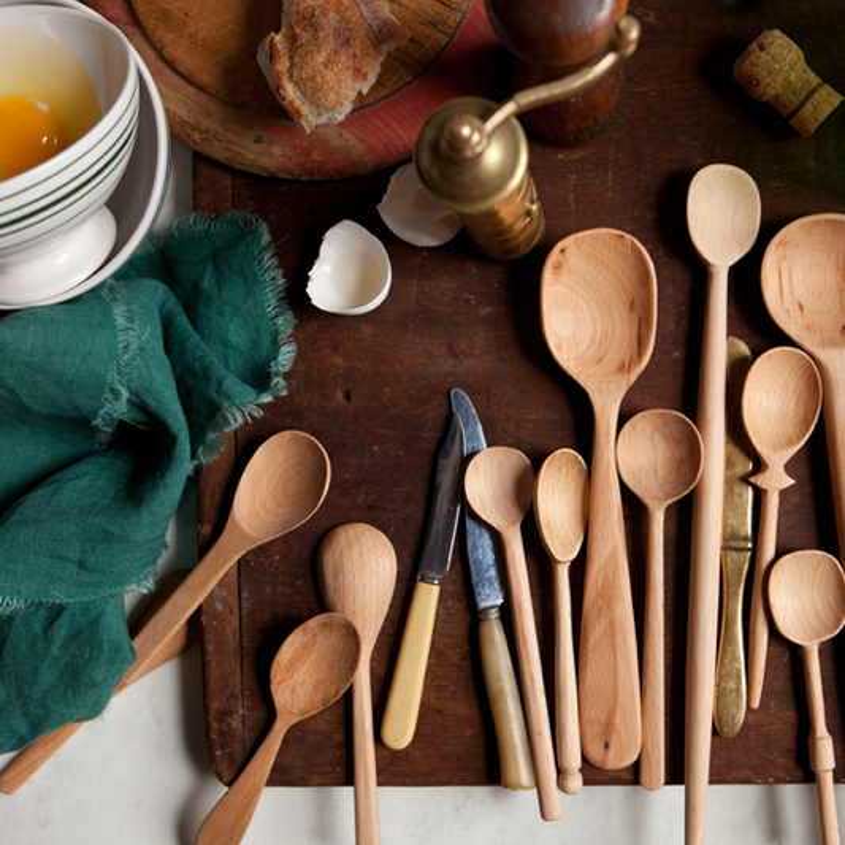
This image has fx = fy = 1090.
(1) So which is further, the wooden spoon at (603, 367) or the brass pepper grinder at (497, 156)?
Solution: Checking the wooden spoon at (603, 367) against the brass pepper grinder at (497, 156), the farther from the camera turns out to be the wooden spoon.
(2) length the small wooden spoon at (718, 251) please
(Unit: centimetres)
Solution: At its longest, the small wooden spoon at (718, 251) measures roughly 35.6 cm.
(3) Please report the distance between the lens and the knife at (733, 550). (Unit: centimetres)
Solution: The range from the camera to the knife at (733, 550) is 58.0 cm.
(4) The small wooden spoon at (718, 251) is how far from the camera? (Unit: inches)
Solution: The small wooden spoon at (718, 251) lies at roughly 23.1 in from the camera.
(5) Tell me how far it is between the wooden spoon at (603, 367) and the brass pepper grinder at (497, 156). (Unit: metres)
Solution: A straight line from the wooden spoon at (603, 367) to the brass pepper grinder at (497, 156) would be 0.157 m long.
